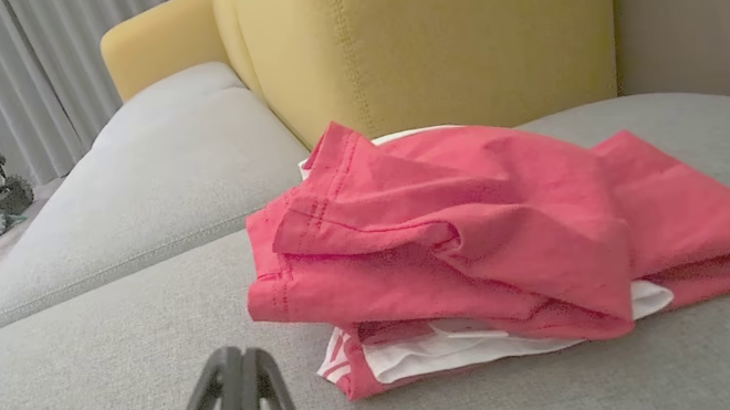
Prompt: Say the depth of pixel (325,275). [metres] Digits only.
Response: 0.248

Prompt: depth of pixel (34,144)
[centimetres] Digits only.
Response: 338.7

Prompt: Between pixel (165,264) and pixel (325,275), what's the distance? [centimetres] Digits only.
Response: 29.4

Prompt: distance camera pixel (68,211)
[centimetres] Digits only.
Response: 84.8

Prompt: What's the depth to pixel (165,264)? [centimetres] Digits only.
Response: 48.9

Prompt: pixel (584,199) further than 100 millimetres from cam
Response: yes

